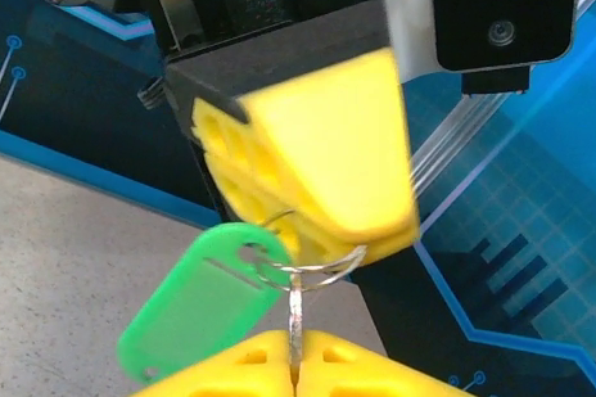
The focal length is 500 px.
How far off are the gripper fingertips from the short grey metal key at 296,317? 11 millimeters
